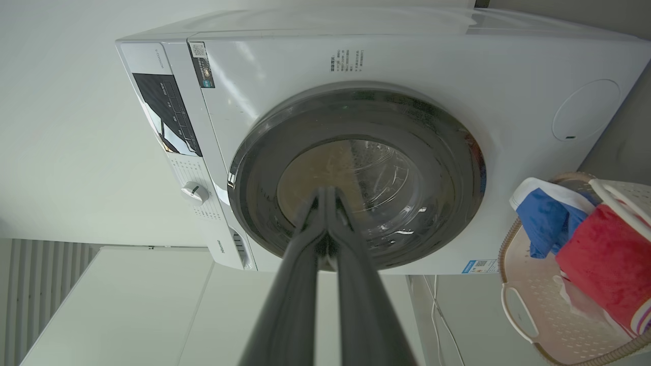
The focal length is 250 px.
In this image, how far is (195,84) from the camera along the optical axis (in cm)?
38.4

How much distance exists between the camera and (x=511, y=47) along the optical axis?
0.341 m

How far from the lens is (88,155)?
1.199 metres

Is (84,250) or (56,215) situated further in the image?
(84,250)

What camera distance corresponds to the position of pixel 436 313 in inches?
48.44

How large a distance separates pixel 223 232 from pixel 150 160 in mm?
869

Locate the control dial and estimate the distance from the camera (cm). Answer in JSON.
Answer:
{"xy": [194, 192], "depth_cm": 52.1}

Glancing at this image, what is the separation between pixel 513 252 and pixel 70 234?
7.730ft

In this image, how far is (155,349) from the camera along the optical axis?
116.8 cm

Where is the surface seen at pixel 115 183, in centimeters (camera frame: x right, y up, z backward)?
(-110.8, -1.9, -131.3)

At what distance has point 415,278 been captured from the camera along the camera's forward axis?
144.5 cm

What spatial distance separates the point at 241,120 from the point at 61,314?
1.770 meters

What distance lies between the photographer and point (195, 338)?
120.5 cm

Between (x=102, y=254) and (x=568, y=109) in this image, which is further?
(x=102, y=254)

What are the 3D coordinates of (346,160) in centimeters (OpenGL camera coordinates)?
(4.6, 3.8, -50.5)

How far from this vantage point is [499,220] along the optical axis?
0.558 meters

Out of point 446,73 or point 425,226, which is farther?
point 425,226

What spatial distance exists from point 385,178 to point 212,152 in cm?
35.1
